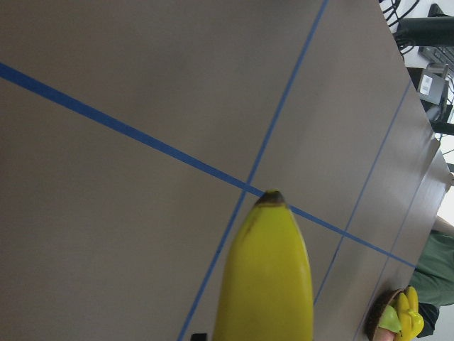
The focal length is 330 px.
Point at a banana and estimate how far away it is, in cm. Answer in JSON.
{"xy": [265, 298], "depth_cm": 12.3}
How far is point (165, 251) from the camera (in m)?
0.412
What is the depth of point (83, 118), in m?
0.300
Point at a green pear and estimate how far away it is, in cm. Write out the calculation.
Location: (390, 322)
Endpoints: (382, 315), (399, 322)
Apparent span = sqrt((399 - 382)**2 + (322 - 315)**2) = 18 px
Actual span ~ 5.8 cm
Distance = focal length * actual span / apparent span = 330 * 5.8 / 18 = 106.3 cm
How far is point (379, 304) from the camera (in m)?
1.090
